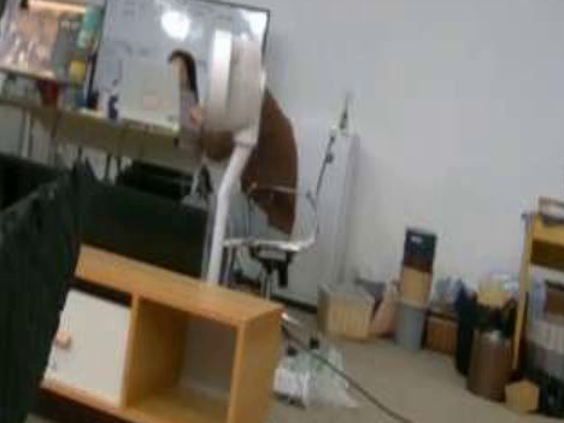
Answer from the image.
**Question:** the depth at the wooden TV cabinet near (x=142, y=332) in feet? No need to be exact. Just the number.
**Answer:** 5

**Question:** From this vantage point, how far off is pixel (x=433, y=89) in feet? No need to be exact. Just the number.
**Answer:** 14

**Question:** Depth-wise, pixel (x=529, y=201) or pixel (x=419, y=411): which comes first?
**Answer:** pixel (x=419, y=411)

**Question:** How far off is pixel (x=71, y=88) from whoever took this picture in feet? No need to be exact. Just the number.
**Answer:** 10

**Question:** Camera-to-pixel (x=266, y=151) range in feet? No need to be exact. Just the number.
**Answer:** 9

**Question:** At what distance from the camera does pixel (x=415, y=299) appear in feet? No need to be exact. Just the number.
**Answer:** 12

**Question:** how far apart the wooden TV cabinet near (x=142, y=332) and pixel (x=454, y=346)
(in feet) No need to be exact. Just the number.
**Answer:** 9

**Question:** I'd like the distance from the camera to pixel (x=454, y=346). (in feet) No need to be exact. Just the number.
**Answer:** 12

